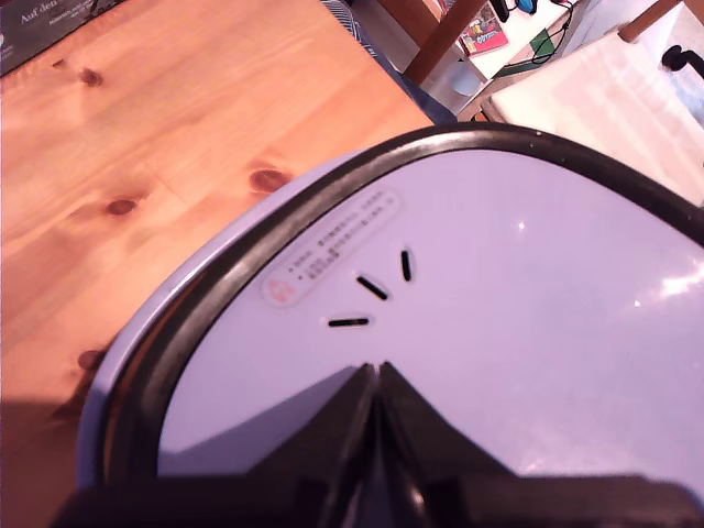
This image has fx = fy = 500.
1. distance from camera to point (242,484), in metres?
Close to 0.058 metres.
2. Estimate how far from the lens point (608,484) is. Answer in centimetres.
The camera is 5.6 centimetres from point (608,484).
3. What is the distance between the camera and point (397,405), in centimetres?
Depth: 10.4 centimetres.
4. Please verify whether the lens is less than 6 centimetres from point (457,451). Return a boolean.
False
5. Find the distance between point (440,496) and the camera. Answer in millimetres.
Somewhere near 67 millimetres.
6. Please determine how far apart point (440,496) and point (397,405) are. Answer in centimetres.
They're about 3.8 centimetres apart.
